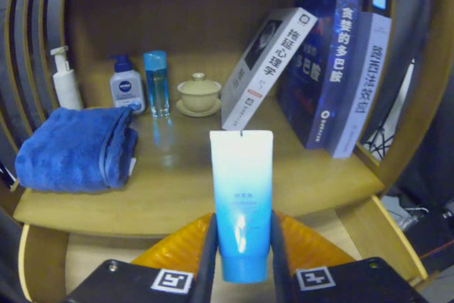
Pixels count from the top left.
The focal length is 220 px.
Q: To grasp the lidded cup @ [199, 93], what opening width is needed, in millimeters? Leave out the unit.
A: 77
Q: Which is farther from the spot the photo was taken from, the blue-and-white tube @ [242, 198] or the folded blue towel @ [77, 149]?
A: folded blue towel
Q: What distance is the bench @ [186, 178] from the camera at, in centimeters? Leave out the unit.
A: 27.1
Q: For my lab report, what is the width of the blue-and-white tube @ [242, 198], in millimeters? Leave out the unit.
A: 36
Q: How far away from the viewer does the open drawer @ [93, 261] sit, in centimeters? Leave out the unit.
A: 22.4
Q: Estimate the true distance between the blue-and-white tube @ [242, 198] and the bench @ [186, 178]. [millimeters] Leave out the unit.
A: 161
